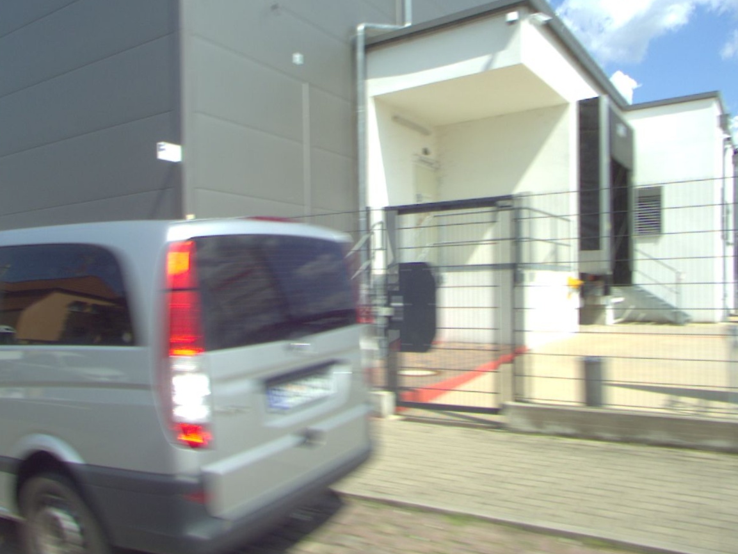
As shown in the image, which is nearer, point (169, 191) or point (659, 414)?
point (659, 414)

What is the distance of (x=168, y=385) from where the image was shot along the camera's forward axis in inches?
104

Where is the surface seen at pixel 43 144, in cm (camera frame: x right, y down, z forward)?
(-540, -211, 1010)

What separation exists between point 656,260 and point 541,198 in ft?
17.2

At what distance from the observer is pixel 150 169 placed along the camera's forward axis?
28.4ft

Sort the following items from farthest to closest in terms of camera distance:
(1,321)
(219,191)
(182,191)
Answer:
1. (219,191)
2. (182,191)
3. (1,321)

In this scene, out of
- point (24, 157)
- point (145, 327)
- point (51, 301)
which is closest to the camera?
point (145, 327)

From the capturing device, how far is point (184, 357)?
2.73 m

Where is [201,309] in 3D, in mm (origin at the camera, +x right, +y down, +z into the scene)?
(-763, 142, 2796)

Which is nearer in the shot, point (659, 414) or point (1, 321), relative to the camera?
point (1, 321)

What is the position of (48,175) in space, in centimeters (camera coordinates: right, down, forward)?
(-526, -160, 1000)

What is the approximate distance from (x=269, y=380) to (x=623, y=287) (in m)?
14.4

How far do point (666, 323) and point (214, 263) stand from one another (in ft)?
53.3

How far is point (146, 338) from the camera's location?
2672 millimetres

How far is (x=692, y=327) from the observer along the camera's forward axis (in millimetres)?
15475

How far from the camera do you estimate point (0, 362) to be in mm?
3182

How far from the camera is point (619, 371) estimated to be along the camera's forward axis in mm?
8798

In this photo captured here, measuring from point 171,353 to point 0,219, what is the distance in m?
10.1

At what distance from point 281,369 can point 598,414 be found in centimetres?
345

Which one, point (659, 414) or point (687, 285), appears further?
point (687, 285)

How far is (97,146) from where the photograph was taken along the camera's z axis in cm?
929

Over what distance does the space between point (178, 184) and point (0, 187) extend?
4.77m

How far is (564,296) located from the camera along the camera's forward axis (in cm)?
1246
